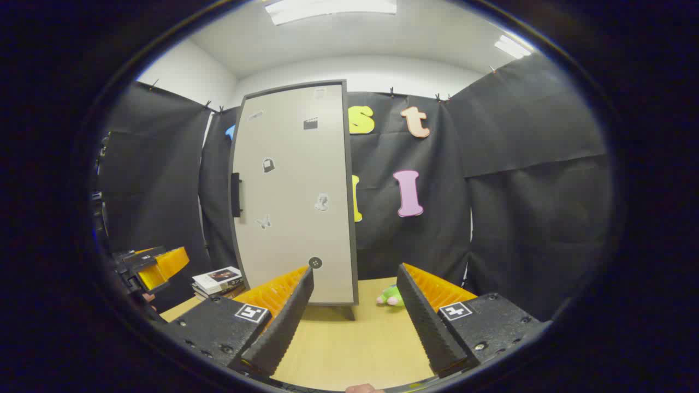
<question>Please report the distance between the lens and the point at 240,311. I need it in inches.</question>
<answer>2.4 inches</answer>
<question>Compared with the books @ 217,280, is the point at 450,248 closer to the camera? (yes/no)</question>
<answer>No</answer>
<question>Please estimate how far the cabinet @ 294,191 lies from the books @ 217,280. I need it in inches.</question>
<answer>25.1 inches</answer>
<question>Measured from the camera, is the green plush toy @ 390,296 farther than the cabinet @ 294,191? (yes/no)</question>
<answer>Yes</answer>
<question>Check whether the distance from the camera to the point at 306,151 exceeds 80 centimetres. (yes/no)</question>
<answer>No</answer>
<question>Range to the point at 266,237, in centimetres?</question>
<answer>48.0 centimetres</answer>
